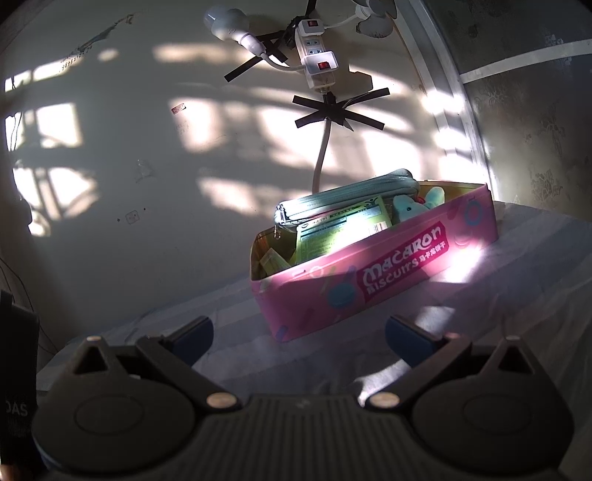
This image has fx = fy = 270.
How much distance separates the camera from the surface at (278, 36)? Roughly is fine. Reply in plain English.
It's 46 cm away.
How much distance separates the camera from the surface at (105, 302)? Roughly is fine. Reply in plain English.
It's 57 cm away.
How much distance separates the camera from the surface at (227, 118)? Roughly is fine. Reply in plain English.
It's 51 cm away.
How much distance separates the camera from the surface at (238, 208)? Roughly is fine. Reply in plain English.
It's 56 cm away.
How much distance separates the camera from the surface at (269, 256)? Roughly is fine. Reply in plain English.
It's 43 cm away.
